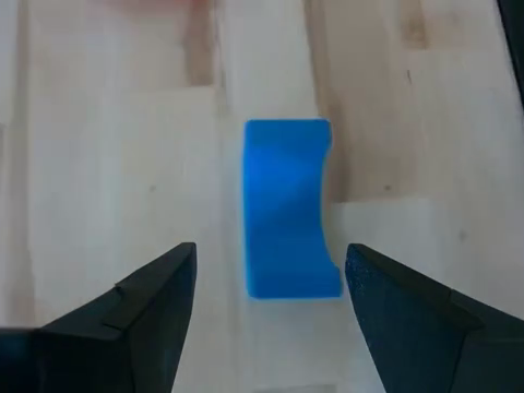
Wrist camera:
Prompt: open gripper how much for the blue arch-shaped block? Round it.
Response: 3cm

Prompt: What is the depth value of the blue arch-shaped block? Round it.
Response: 13cm

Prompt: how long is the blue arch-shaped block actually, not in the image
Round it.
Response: 6cm

